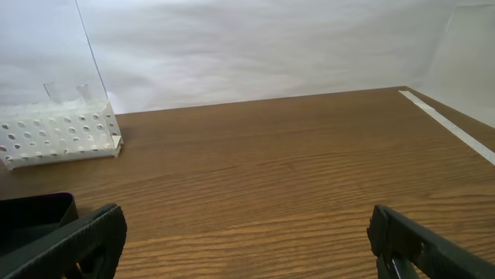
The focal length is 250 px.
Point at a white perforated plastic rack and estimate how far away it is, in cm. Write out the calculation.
Pixel: (52, 132)
Edges: (57, 103), (62, 160)
Apparent size = √((62 - 57)² + (160 - 103)²) = 57 px
Real size ≈ 9.8 cm
Distance = focal length × real size / apparent size = 250 × 9.8 / 57 = 43.0 cm
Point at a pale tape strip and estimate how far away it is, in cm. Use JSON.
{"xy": [480, 148], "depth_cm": 43.7}
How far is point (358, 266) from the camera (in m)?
0.26
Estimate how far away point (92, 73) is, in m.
0.55
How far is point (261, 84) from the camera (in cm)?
62.6
